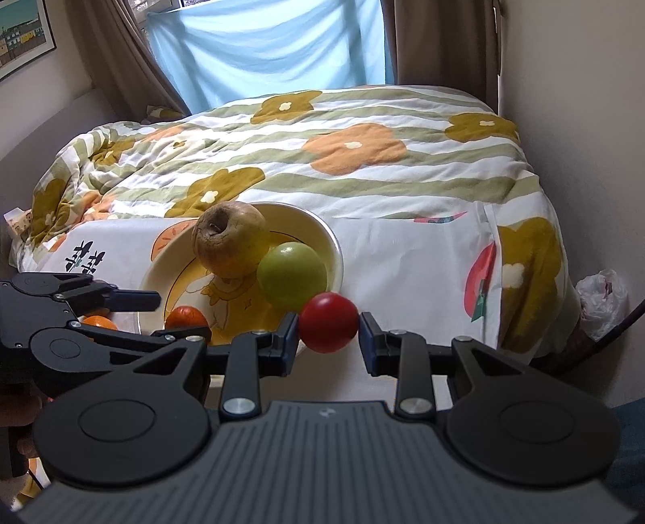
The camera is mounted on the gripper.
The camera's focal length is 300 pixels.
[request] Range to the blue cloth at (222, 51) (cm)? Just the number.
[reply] 131
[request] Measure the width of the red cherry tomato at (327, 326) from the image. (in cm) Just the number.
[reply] 3
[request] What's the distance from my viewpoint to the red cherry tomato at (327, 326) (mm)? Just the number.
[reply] 132
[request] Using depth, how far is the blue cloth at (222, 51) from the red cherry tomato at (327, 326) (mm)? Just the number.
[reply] 1712
